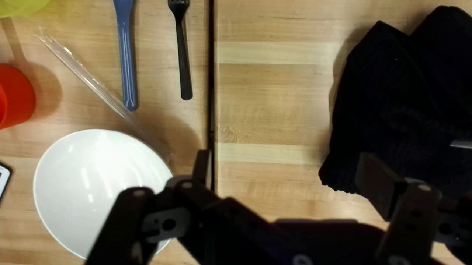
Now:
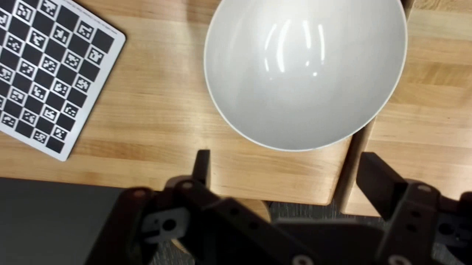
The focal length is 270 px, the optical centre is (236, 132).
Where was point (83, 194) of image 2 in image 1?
out of view
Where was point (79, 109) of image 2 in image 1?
out of view
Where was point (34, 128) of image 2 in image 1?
out of view
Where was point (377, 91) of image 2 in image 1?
hidden
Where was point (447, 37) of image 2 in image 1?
[253, 161]
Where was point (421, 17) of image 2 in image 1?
[228, 148]
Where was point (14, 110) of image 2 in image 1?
out of view
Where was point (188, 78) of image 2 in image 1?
hidden
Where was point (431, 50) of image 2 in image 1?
[245, 171]
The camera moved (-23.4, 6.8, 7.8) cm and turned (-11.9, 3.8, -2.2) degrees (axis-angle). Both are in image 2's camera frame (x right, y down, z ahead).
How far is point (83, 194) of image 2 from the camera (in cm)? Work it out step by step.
Same point in image 1: out of view, so can't triangulate
Depth ≈ 51.6 cm
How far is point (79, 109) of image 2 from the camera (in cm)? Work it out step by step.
Same point in image 1: out of view, so can't triangulate
Depth ≈ 33.1 cm
